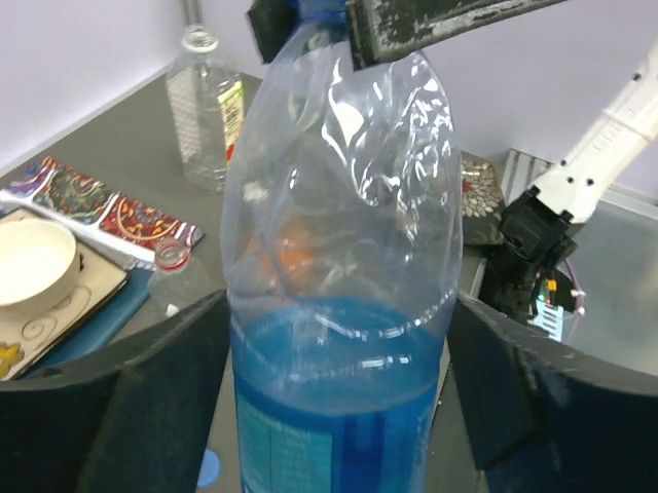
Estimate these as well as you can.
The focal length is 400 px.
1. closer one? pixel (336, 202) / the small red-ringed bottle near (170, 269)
Pixel (336, 202)
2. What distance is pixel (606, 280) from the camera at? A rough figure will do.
61 cm
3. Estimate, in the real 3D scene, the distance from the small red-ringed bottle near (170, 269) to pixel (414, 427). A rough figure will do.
32 cm
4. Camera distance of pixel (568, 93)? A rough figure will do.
68 cm
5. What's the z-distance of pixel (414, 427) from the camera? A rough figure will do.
11 cm
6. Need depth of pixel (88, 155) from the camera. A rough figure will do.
65 cm
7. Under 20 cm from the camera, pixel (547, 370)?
Yes
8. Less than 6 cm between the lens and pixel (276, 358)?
No
